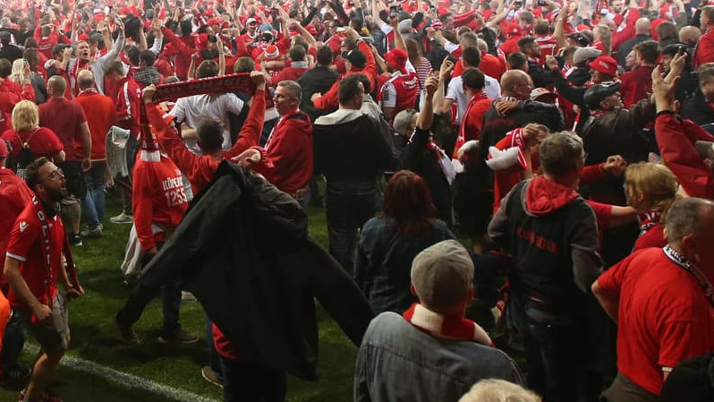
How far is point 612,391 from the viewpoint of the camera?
3867mm

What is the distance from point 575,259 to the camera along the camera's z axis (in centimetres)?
475

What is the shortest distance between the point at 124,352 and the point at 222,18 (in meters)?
14.7

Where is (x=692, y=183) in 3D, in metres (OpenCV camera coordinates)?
(1.99, -0.10, 5.55)

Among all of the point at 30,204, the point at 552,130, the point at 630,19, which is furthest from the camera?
the point at 630,19

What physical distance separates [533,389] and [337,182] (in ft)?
8.50

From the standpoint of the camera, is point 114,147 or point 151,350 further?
point 114,147

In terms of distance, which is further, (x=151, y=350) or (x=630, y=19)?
(x=630, y=19)

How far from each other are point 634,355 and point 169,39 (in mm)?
12291

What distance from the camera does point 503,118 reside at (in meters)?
7.07

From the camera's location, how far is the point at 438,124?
8.96 m

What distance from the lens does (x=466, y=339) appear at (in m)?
3.28

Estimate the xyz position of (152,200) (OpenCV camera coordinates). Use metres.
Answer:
(-1.52, -0.01, 6.63)

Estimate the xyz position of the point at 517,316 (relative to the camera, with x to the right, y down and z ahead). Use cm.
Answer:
(91, 66, 519)

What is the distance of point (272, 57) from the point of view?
43.9 feet

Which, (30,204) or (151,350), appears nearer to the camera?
(30,204)

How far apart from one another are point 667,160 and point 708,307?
7.72 feet

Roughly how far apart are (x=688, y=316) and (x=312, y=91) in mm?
7001

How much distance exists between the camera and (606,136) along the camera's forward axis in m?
6.91

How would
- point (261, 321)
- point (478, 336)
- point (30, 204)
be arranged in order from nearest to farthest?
point (478, 336)
point (261, 321)
point (30, 204)

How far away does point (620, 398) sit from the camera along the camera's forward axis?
149 inches

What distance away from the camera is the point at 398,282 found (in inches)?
194

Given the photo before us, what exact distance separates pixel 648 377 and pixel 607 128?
3.49 meters
